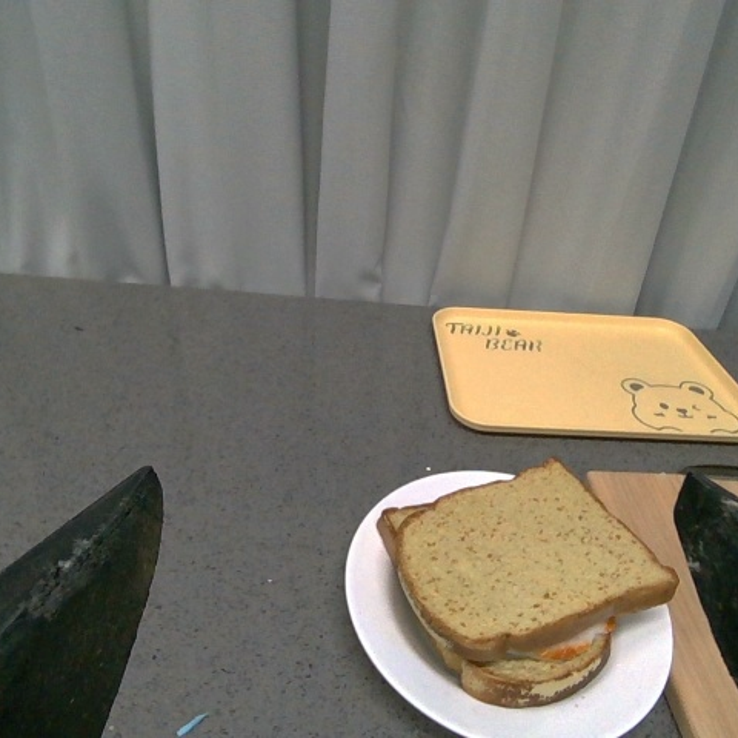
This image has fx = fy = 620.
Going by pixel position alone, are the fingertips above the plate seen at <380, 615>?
yes
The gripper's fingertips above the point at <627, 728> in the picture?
yes
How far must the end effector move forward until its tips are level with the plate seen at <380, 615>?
around 166 millimeters
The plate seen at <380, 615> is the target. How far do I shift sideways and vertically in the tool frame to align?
right by 5 millimeters, then down by 233 millimeters
